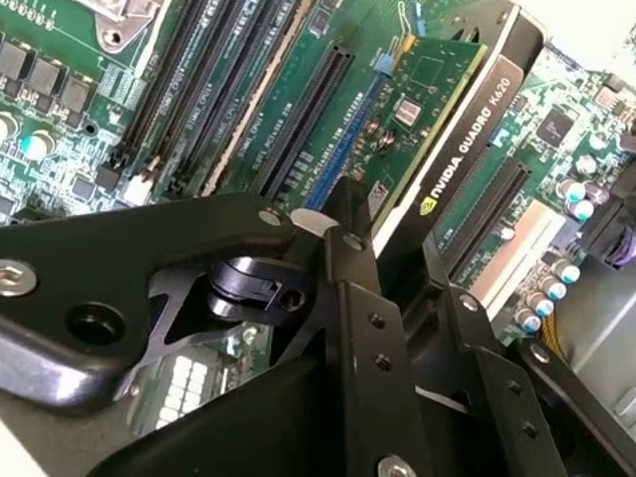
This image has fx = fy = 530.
Q: Depth to the motherboard @ (x=50, y=100), please.
A: 18.6 cm
Q: Estimate the camera's range to pixel (x=293, y=420).
A: 7.2 cm
Q: Pixel (x=309, y=230) vs pixel (x=30, y=79), which is nearer the lens?
A: pixel (x=309, y=230)
